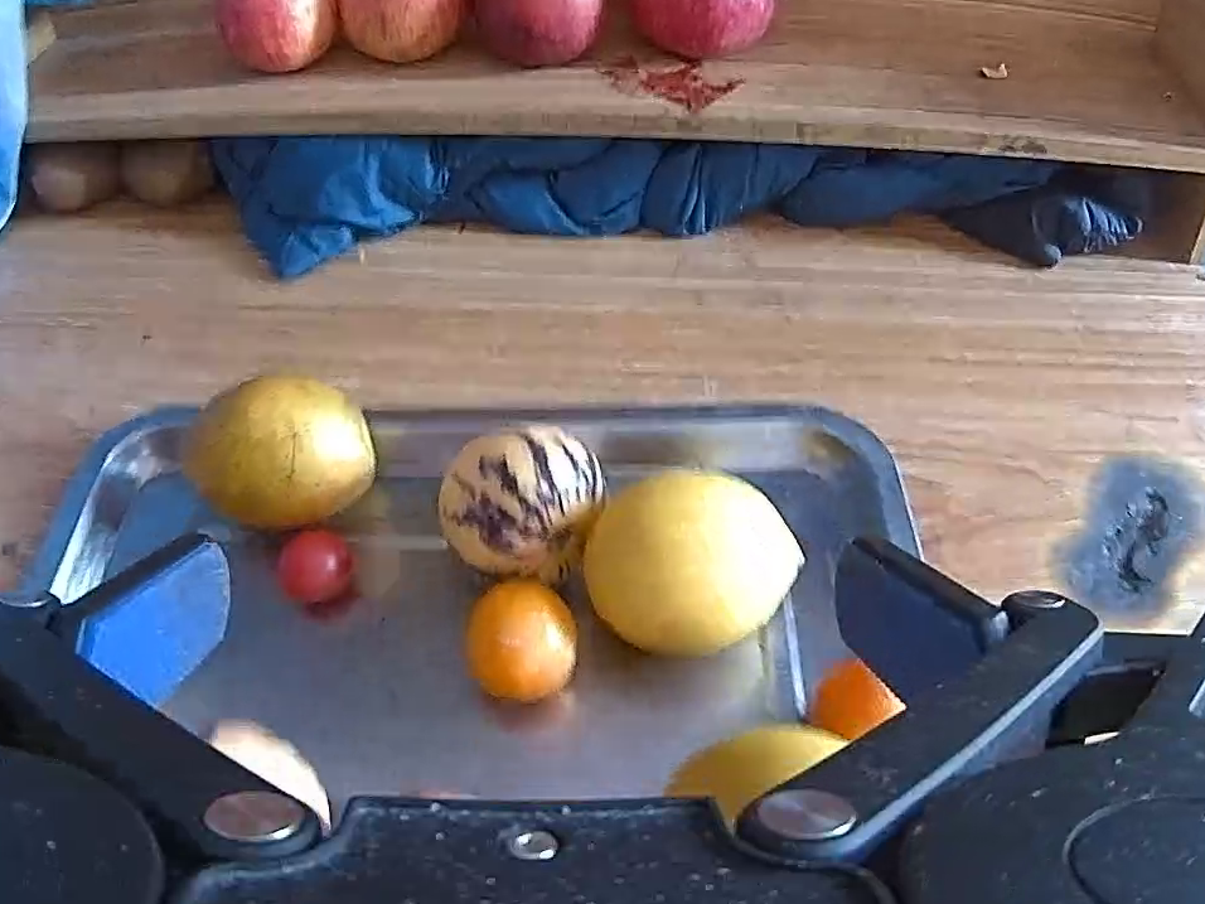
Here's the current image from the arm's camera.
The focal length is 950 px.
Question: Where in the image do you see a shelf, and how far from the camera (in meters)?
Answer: (963, 80), 0.436 meters

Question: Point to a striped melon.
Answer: (522, 502)

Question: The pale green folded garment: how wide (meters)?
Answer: I'd need a view that shows the pale green folded garment, and this one doesn't.

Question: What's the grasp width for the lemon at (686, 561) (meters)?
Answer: I'd estimate 0.061 meters.

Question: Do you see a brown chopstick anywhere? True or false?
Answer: False.

